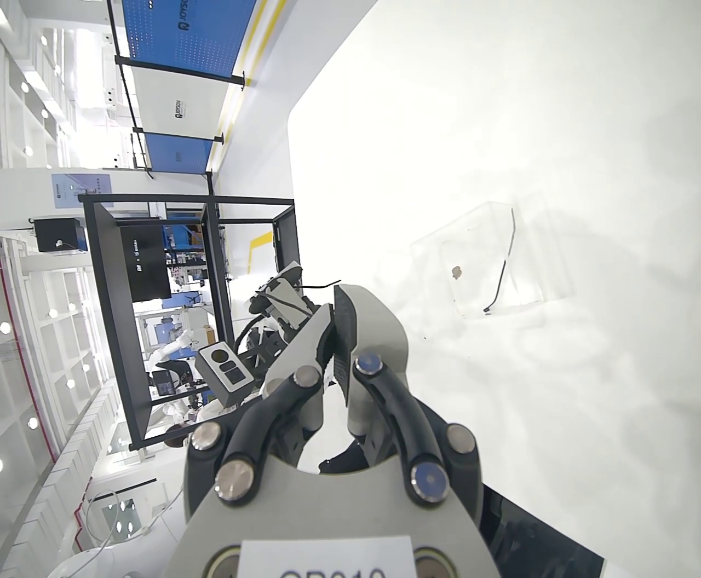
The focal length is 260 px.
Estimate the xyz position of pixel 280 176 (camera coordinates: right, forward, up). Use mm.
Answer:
(-526, 2069, 894)

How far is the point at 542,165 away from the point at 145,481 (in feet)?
15.435

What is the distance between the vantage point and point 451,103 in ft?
0.864

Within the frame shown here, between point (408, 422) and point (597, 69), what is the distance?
0.889 feet

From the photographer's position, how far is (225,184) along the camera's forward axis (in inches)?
135.52

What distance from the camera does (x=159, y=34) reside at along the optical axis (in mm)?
1619

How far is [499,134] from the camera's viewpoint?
0.229 m

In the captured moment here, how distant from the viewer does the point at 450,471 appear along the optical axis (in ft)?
0.203

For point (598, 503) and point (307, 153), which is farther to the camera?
point (307, 153)

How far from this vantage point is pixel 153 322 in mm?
3452

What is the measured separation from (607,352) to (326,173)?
1.554 feet

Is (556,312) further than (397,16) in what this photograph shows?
No

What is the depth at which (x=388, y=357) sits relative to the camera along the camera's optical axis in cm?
9.0

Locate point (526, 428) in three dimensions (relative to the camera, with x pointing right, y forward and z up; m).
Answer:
(0.176, 0.246, -0.136)

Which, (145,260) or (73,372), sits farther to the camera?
(73,372)

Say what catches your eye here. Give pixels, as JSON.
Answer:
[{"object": "clear box", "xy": [438, 258]}]

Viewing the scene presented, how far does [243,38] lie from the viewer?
1.916 m

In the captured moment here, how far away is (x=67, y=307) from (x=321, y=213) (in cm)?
501.9
